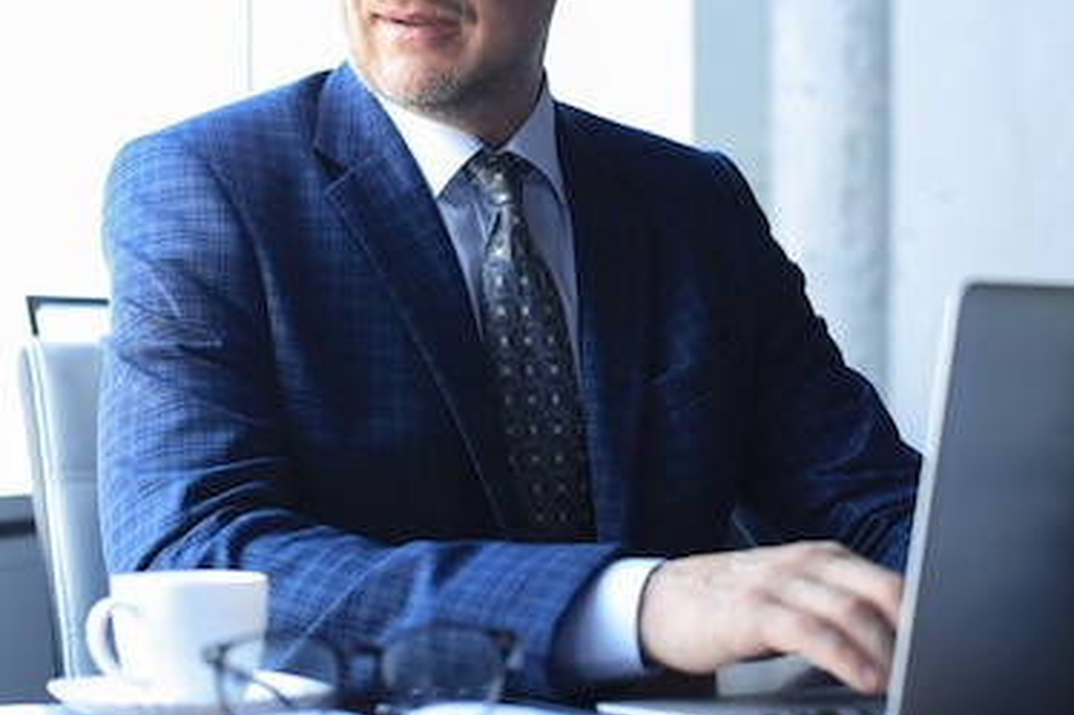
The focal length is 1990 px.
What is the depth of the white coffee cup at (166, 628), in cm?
123.8
